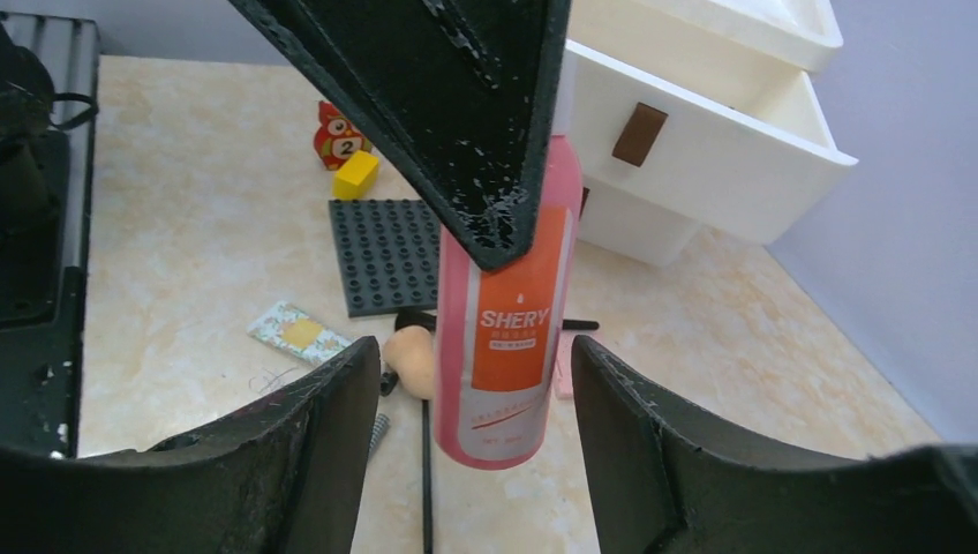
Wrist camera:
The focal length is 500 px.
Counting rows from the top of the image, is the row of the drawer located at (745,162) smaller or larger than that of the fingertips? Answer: The row number is smaller for the drawer located at (745,162).
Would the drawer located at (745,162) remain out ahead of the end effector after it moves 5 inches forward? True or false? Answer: True.
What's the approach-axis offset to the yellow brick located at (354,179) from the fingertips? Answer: 0.292 meters or so.
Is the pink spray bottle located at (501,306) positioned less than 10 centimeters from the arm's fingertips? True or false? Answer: True.
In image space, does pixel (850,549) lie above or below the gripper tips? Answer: Pixel (850,549) appears below the gripper tips in the picture.
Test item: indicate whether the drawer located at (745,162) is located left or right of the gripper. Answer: Right, I think.
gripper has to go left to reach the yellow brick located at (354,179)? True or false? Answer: True.
